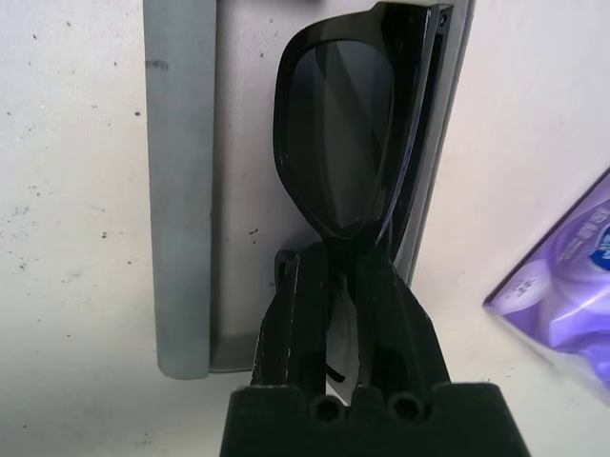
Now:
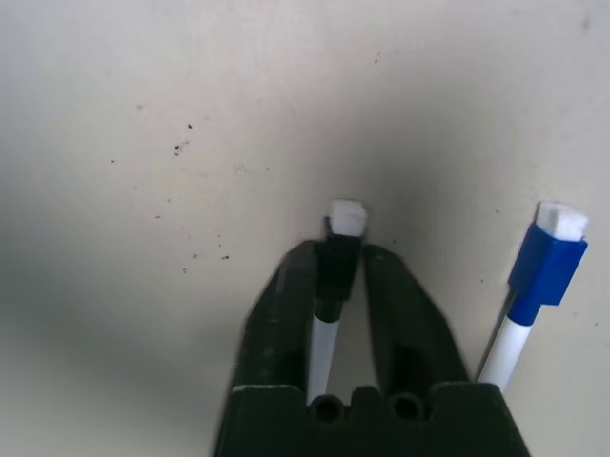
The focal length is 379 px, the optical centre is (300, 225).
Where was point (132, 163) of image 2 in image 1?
out of view
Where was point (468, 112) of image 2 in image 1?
out of view
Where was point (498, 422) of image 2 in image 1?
on the gripper
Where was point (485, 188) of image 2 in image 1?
out of view
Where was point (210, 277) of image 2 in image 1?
out of view
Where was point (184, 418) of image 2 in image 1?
out of view
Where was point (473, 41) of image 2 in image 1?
out of view
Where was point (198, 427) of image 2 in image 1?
out of view
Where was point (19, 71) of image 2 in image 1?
out of view
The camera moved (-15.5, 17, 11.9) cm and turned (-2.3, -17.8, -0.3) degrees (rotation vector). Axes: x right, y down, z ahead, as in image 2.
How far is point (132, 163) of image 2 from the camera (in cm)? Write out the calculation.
Match in image 1: out of view, so can't triangulate
Depth by eye ~ 11.1 cm
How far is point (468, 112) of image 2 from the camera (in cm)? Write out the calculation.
Match in image 1: out of view, so can't triangulate
Depth by eye ~ 10.5 cm
